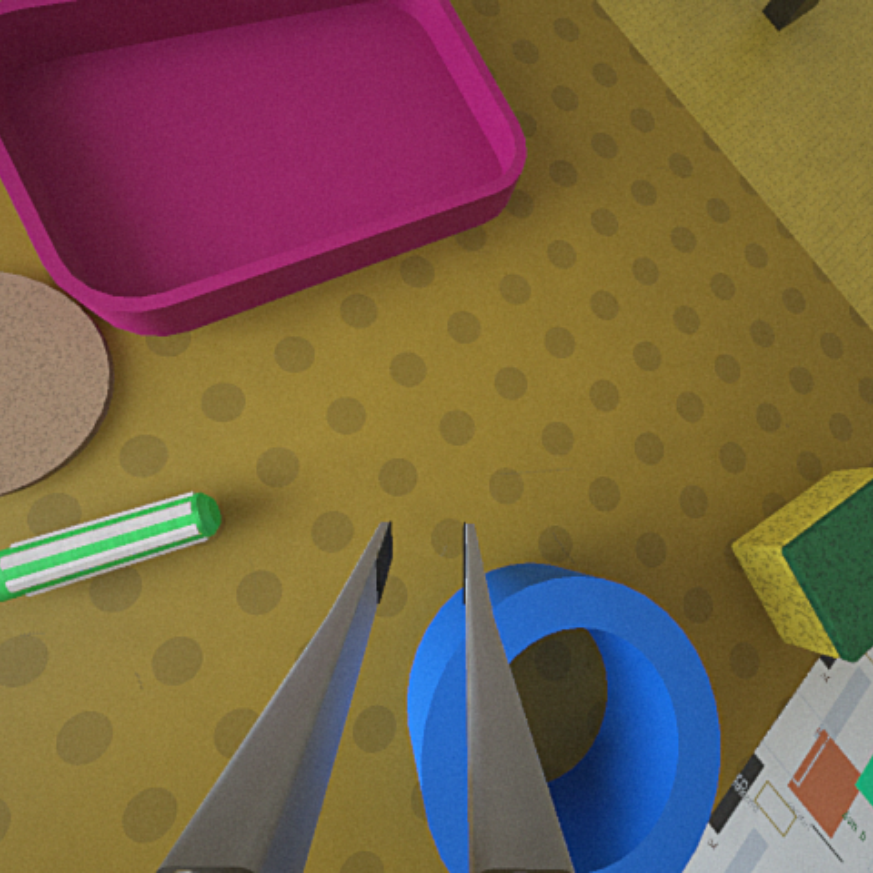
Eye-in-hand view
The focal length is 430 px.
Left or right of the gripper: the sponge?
right

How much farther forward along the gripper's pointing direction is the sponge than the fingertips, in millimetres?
47 mm

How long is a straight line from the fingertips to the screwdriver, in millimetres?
123 mm

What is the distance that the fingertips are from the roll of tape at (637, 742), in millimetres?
126 mm

